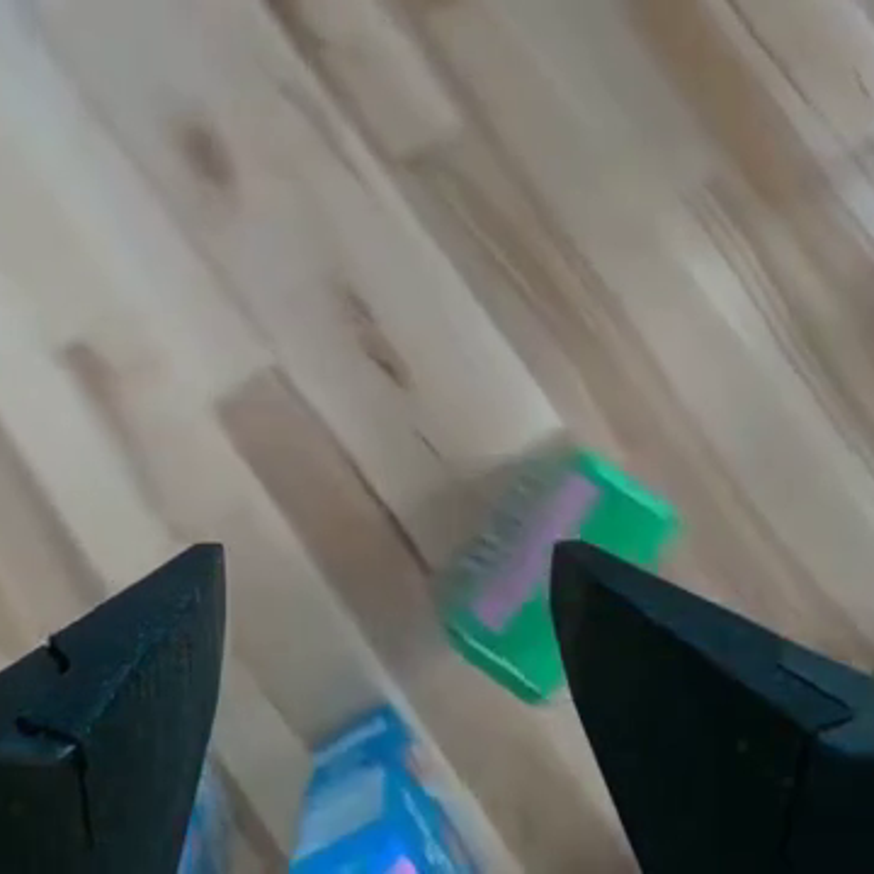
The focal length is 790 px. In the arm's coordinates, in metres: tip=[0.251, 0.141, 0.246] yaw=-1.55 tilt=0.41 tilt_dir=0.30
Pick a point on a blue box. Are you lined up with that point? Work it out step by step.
Blue box: pixel (367, 790)
Where the gripper would land: (413, 497)
Offset right in the image ≈ -0.015 m
Offset up in the image ≈ -0.100 m
Image right, in the arm's axes = (cos(yaw), sin(yaw)) = (cos(-1.55), sin(-1.55)) = (0.021, -1.000)
Image up, in the arm's axes = (-sin(yaw), cos(yaw)) = (1.000, 0.021)
Move = offset right × image right + offset up × image up = -0.015 × (0.021, -1.000) + (-0.100) × (1.000, 0.021) = (-0.100, 0.013) m
Target = tip + move = (0.251, 0.141) + (-0.100, 0.013) = (0.151, 0.154) m
Distance to move = √((-0.100)² + 0.013²) = 0.101 m
Lined up (within 0.02 m)? 0.101 ≥ 0.02, so no
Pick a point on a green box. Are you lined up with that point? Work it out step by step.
Green box: pixel (525, 637)
Where the gripper would land: (413, 497)
Offset right in the image ≈ 0.035 m
Offset up in the image ≈ -0.038 m
Image right, in the arm's axes = (cos(yaw), sin(yaw)) = (cos(-1.55), sin(-1.55)) = (0.021, -1.000)
Image up, in the arm's axes = (-sin(yaw), cos(yaw)) = (1.000, 0.021)
Move = offset right × image right + offset up × image up = 0.035 × (0.021, -1.000) + (-0.038) × (1.000, 0.021) = (-0.037, -0.036) m
Target = tip + move = (0.251, 0.141) + (-0.037, -0.036) = (0.214, 0.105) m
Distance to move = √((-0.037)² + (-0.036)²) = 0.052 m
Lined up (within 0.02 m)? 0.052 ≥ 0.02, so no
